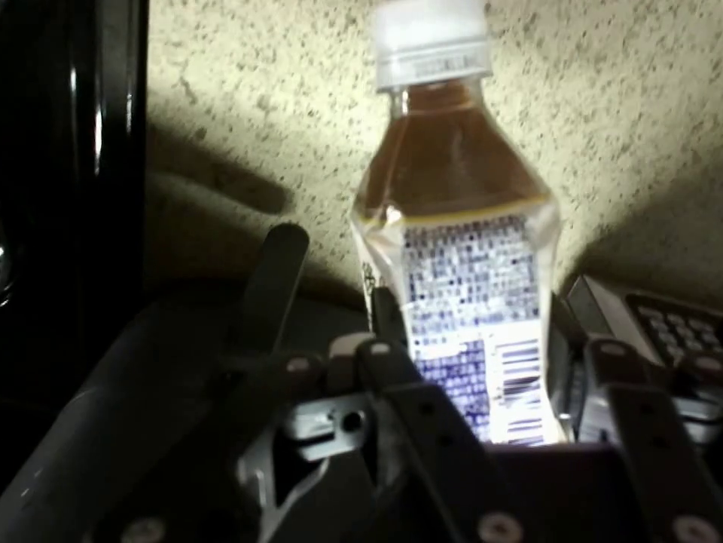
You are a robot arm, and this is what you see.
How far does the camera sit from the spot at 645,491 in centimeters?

about 7.6 centimeters

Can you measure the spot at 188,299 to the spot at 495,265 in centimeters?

about 34.7 centimeters

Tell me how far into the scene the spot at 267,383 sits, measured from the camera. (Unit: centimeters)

about 11.3 centimeters

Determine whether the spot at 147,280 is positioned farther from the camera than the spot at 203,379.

yes

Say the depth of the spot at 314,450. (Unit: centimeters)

about 11.9 centimeters

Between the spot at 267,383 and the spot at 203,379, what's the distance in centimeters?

about 26.9 centimeters

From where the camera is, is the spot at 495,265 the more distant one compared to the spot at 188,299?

no

